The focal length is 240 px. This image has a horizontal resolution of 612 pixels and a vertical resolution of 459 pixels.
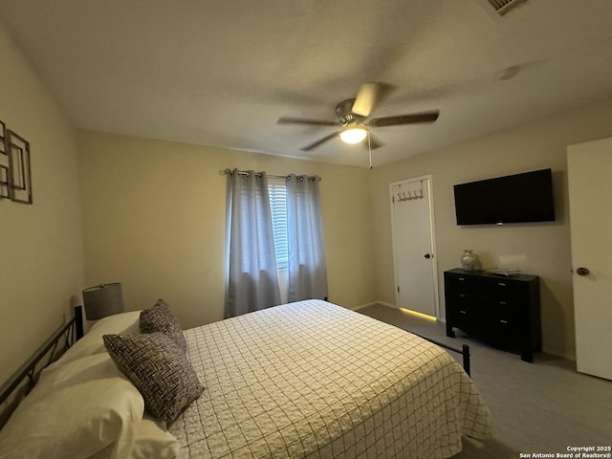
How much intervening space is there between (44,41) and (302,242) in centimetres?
297

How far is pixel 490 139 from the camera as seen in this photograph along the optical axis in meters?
2.99

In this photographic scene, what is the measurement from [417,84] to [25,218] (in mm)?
2629

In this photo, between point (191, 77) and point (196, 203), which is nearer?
point (191, 77)

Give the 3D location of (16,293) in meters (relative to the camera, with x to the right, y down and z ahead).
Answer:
(-1.39, 0.31, 1.18)

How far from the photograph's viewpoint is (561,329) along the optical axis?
256cm

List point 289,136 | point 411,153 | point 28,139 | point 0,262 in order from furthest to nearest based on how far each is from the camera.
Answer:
1. point 411,153
2. point 289,136
3. point 28,139
4. point 0,262

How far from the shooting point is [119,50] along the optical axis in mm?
1391

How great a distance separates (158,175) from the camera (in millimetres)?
2705

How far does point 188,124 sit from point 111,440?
2.40 metres

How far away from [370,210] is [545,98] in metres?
2.69

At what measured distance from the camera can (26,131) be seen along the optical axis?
1.38 m

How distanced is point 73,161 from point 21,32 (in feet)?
4.09

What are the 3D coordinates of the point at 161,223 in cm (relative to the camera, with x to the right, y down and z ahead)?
(-161, -7, 272)

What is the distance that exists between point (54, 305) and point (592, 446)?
11.7 ft

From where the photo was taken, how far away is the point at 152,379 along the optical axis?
1.07 m

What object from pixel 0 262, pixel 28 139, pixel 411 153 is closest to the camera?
pixel 0 262

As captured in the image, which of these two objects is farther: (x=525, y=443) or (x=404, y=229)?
(x=404, y=229)

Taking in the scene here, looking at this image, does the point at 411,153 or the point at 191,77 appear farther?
the point at 411,153

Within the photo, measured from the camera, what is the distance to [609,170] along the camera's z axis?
2.08m

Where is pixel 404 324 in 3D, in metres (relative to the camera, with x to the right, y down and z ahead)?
(1.44, 1.40, 3.60)

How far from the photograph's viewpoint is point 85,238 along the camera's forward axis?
7.77 ft

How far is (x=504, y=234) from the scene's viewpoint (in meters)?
2.95
